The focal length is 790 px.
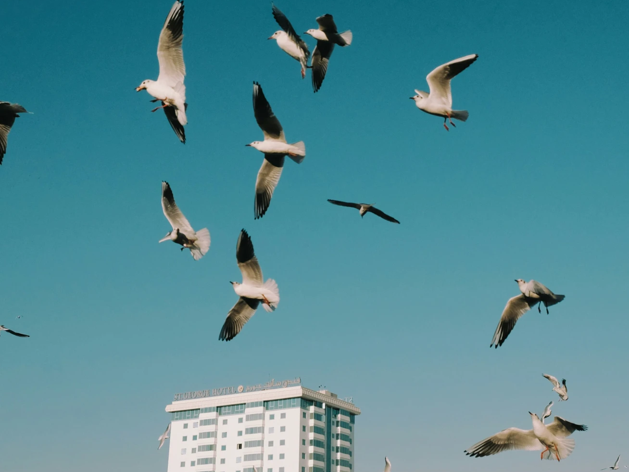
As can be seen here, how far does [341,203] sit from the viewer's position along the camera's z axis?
48.2 feet

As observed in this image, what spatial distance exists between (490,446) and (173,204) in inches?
291

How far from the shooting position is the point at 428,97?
14.9 metres

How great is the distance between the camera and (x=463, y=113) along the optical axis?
1503 cm

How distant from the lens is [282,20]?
1391cm

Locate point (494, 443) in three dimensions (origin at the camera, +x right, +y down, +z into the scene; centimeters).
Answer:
(333, 384, 1455)

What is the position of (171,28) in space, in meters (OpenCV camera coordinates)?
(-2.41, -3.51, 13.38)

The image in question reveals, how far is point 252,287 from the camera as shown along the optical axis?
1482 cm

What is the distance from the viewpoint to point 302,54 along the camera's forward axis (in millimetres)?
14461

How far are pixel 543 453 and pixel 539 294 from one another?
9.86 feet

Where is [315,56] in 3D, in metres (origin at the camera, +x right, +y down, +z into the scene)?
(0.02, -3.32, 14.47)

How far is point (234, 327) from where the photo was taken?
14747 millimetres

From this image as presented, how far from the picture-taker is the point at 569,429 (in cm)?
1468

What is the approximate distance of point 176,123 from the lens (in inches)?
541

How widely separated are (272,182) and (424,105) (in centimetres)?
328
